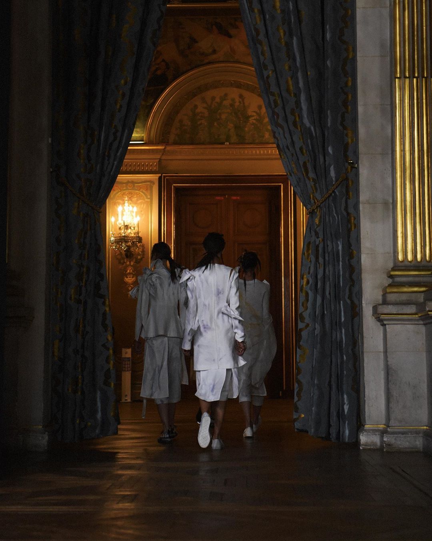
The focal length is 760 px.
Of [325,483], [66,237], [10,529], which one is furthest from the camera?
[66,237]

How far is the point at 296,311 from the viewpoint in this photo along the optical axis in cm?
1072

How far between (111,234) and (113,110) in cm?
479

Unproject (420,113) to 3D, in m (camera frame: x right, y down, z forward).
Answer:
(1.49, -1.14, 5.55)

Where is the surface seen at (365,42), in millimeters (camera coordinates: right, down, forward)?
(1116, -1702, 5707)

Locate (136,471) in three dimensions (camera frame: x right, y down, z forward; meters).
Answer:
(-0.47, 1.18, 4.50)

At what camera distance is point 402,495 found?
371 centimetres

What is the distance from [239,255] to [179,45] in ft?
10.4

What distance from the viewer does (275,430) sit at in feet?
22.3

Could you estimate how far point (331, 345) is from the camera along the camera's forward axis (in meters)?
5.72

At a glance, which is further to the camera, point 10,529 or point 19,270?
point 19,270

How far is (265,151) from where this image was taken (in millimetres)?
11023

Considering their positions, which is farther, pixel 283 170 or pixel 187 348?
pixel 283 170

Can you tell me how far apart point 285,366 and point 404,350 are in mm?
5447

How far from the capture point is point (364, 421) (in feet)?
18.0

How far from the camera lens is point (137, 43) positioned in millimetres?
6133

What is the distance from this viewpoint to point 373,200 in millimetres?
5605

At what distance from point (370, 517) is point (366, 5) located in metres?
3.94

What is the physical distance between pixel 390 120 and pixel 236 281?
1.65 metres

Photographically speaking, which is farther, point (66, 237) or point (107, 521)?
point (66, 237)

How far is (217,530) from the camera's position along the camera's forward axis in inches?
120

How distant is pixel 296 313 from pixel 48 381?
18.4ft

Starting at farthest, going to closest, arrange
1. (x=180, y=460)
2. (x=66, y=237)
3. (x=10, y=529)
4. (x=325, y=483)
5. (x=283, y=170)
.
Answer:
(x=283, y=170), (x=66, y=237), (x=180, y=460), (x=325, y=483), (x=10, y=529)
